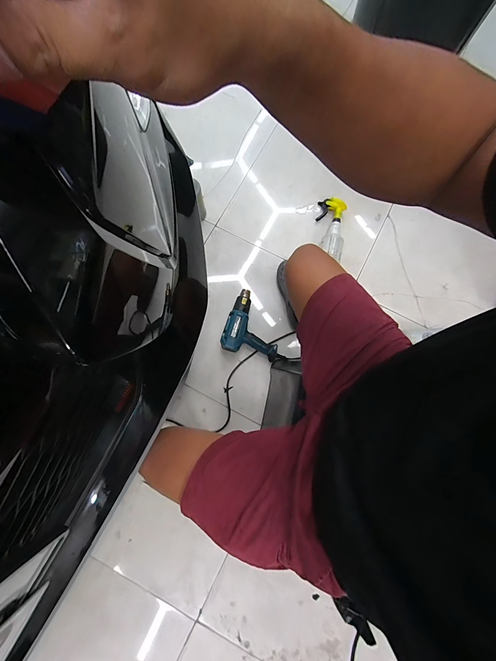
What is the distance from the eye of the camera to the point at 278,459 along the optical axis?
48.5cm

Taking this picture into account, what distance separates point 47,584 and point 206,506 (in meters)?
0.213

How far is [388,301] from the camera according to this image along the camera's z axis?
108.2 centimetres

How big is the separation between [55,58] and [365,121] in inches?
6.97

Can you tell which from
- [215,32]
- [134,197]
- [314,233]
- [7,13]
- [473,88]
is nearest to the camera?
[7,13]

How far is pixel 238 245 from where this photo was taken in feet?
3.681

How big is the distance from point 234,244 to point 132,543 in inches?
42.40

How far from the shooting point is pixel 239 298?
39.76 inches

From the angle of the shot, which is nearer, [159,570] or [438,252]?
[159,570]

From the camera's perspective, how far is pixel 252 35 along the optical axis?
0.130 meters

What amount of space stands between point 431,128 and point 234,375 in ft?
2.910

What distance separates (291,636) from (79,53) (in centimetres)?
133.6

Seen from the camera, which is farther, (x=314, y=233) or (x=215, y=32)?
(x=314, y=233)

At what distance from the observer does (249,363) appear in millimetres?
1022

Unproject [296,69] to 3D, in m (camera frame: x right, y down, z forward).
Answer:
(0.026, -0.140, 0.153)

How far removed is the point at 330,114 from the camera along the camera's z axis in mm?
186

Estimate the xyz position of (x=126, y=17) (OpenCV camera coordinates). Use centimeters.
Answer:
(-4.4, -11.3, 10.3)

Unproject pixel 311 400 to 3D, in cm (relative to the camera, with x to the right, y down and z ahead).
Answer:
(12.0, 13.3, 54.0)

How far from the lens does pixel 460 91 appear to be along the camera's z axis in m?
0.210

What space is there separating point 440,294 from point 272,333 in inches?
25.13

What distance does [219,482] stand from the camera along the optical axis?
18.05 inches

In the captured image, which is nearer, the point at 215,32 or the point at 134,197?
the point at 215,32

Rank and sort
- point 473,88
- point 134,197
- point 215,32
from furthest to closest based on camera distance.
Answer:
point 134,197, point 473,88, point 215,32
